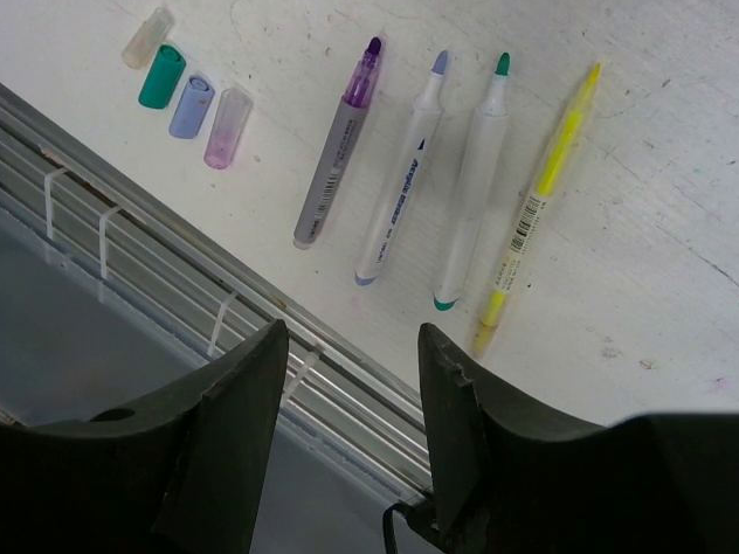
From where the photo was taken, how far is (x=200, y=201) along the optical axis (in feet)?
0.85

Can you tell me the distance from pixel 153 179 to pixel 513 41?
20.7 cm

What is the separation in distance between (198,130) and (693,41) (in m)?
0.21

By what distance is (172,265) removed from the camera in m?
0.31

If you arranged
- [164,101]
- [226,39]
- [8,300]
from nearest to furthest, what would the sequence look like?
1. [226,39]
2. [164,101]
3. [8,300]

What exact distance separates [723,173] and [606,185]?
3.5 cm

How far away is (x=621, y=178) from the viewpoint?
0.17 m

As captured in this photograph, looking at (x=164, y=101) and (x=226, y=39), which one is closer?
(x=226, y=39)

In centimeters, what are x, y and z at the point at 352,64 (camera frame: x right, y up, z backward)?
(-0.7, 8.4, -18.2)

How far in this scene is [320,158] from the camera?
202 millimetres

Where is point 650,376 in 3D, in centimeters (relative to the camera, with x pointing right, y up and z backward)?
(12.6, -4.5, -20.3)

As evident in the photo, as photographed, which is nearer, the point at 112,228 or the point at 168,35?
the point at 168,35

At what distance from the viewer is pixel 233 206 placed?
0.25 m

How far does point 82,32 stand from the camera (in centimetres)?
22.8

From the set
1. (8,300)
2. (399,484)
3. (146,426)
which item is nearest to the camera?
(146,426)

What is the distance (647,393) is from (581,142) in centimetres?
12.2

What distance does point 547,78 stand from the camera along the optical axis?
0.517ft

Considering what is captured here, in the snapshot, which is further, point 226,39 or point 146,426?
point 226,39

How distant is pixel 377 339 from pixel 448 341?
136mm

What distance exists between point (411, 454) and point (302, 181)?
0.20m

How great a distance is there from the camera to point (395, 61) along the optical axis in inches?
6.89

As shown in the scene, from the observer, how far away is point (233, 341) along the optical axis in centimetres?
32.8

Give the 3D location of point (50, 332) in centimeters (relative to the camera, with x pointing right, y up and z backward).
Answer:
(-31.1, -5.4, -44.3)
